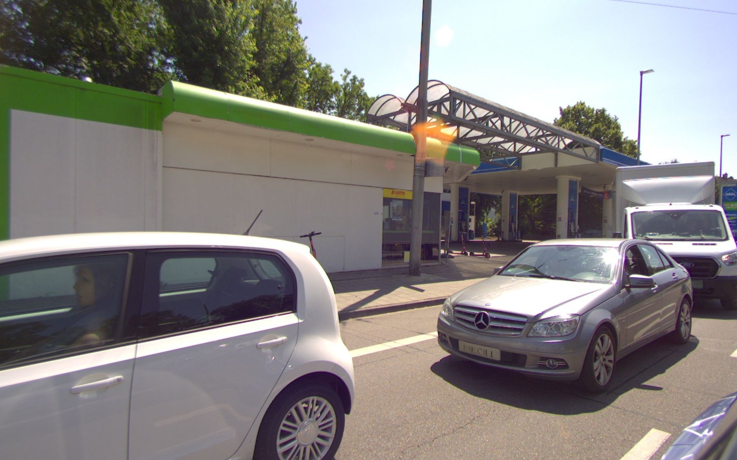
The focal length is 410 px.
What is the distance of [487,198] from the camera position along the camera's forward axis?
2066 inches

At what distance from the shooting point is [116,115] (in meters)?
7.72

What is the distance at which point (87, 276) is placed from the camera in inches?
82.6

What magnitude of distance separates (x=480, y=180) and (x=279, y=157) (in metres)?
23.9

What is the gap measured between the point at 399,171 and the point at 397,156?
472mm

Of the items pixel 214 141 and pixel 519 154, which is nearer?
pixel 214 141

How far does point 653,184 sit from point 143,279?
11718 millimetres

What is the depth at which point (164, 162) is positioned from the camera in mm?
8430

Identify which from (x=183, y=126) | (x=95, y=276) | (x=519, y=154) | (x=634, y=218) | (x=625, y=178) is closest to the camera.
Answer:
(x=95, y=276)

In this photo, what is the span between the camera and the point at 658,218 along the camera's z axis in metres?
10.8

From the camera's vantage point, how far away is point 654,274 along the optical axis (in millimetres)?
5003

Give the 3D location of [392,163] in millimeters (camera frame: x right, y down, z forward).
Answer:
(734, -1964, 12484)

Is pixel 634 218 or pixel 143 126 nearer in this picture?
pixel 143 126

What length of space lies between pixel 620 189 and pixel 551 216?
1531 inches

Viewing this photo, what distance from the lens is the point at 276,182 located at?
10106 mm

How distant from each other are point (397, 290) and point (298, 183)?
368cm

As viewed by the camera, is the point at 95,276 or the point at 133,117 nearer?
the point at 95,276

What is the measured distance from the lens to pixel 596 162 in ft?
70.3

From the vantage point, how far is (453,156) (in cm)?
1248

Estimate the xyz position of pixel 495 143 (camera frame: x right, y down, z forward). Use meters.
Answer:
(6.48, -4.23, 20.68)

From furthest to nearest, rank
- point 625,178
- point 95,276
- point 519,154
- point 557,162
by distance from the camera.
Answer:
1. point 557,162
2. point 519,154
3. point 625,178
4. point 95,276

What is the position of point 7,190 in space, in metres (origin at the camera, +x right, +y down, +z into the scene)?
(-5.97, -0.63, 6.76)

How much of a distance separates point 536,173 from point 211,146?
22723 mm
